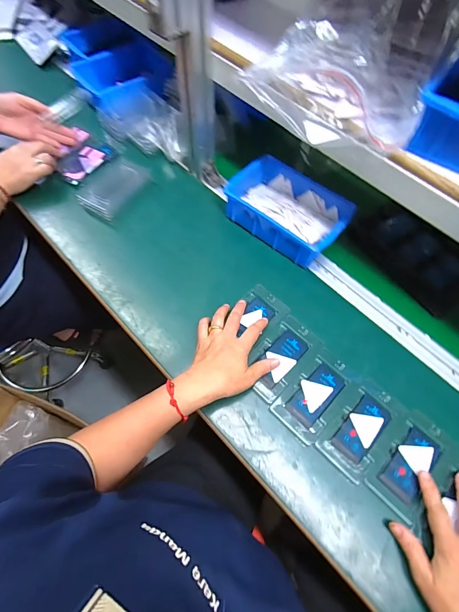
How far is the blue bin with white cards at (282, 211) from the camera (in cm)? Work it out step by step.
Endpoints: (235, 175), (334, 241)
Real size ≈ 21.4 cm
Size in the image = √((334 − 235)² + (241 − 175)²) = 119 px
Focal length ≈ 330 px
Depth = focal length × real size ÷ size in the image = 330 × 21.4 ÷ 119 = 59.3 cm
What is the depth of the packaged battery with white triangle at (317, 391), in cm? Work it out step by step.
Endpoints: (338, 360), (291, 432)
Real size ≈ 12.4 cm
Size in the image = √((338 − 291)² + (432 − 360)²) = 86 px
Depth = focal length × real size ÷ size in the image = 330 × 12.4 ÷ 86 = 47.6 cm
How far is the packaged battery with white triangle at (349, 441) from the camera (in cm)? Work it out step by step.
Endpoints: (384, 393), (340, 471)
Real size ≈ 12.3 cm
Size in the image = √((384 − 340)² + (471 − 393)²) = 90 px
Depth = focal length × real size ÷ size in the image = 330 × 12.3 ÷ 90 = 45.1 cm
